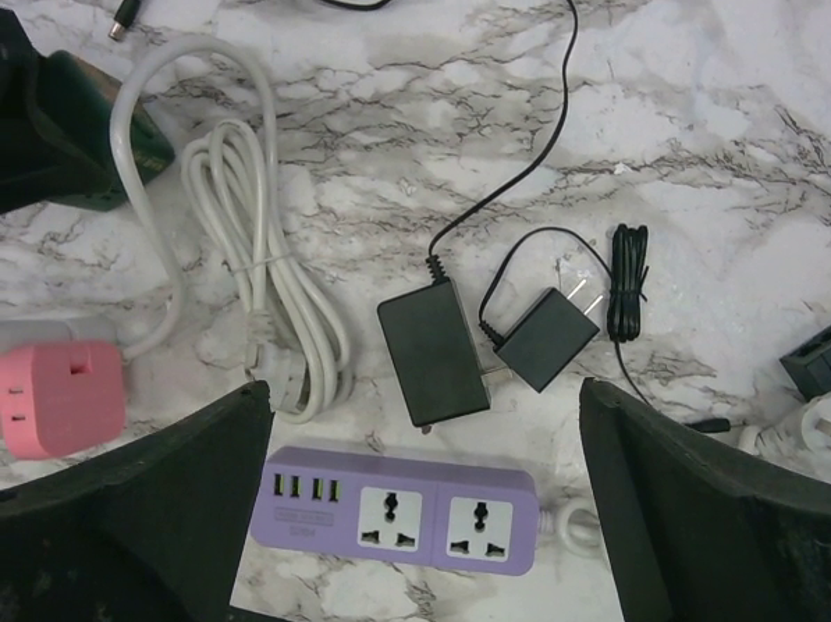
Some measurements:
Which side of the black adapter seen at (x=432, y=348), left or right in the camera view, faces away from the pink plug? Right
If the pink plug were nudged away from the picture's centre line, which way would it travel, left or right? Left
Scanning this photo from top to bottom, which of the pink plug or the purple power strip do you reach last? The purple power strip
